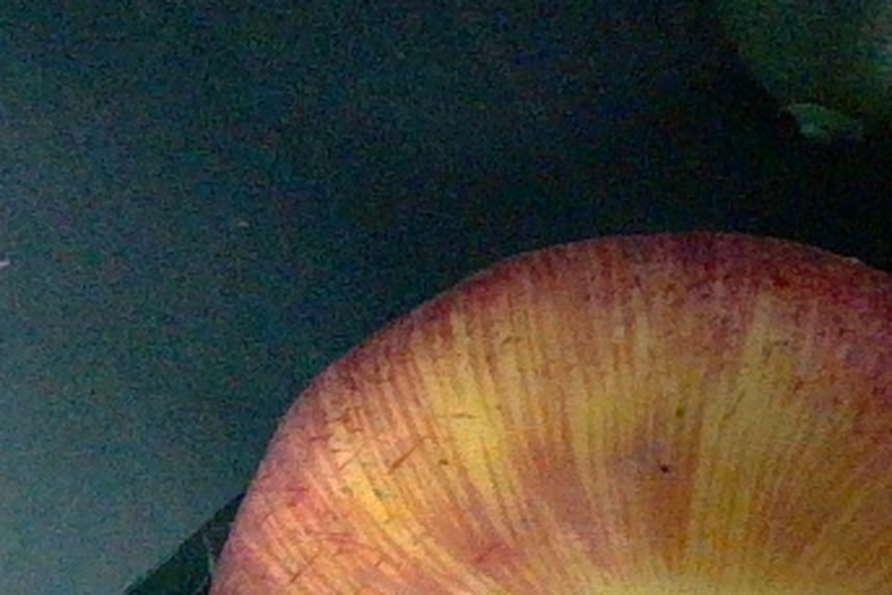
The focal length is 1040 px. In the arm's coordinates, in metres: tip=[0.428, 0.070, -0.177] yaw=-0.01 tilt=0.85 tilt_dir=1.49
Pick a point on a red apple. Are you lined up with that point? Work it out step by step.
Red apple: pixel (685, 567)
Where the gripper would land, going straight down: (674, 527)
Offset right in the picture ~ -0.006 m
Offset up in the picture ~ -0.007 m
Picture right, in the arm's axes = (cos(yaw), sin(yaw)) = (cos(-0.01), sin(-0.01)) = (1.000, -0.010)
Picture up, in the arm's axes = (-sin(yaw), cos(yaw)) = (0.010, 1.000)
Move = offset right * picture right + offset up * picture up = -0.006 * (1.000, -0.010) + (-0.007) * (0.010, 1.000) = (-0.006, -0.007) m
New position = tip + move = (0.428, 0.070) + (-0.006, -0.007) = (0.422, 0.063) m
Length of the move = sqrt((-0.006)**2 + (-0.007)**2) = 0.009 m
Lined up (within 0.02 m)? 0.009 < 0.02, so yes
